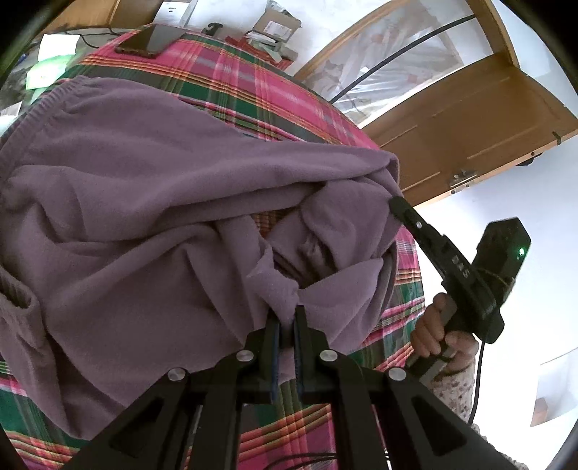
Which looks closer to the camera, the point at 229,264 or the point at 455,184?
the point at 229,264

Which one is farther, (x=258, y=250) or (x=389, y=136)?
(x=389, y=136)

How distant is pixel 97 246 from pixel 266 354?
0.134 m

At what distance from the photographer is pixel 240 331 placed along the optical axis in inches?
5.76

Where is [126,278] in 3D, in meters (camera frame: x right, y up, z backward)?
(-0.110, -0.017, -0.124)

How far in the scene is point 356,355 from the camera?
0.250 m

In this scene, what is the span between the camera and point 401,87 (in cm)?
124.0

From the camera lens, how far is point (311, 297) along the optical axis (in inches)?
5.73

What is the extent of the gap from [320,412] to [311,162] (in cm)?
24.9

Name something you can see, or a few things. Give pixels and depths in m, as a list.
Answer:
- rumpled purple fleece garment (145, 217): 0.122 m

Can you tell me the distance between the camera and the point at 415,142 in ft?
3.809

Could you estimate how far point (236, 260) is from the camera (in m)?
0.153

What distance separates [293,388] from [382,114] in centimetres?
207.0

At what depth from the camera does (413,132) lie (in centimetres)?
119.5

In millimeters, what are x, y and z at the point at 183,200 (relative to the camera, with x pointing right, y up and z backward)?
(-70, 36, -135)

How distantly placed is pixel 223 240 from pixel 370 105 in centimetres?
196.6

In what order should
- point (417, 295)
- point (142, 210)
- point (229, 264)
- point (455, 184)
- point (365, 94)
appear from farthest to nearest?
1. point (365, 94)
2. point (455, 184)
3. point (417, 295)
4. point (229, 264)
5. point (142, 210)

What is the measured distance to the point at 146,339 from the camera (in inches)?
4.85
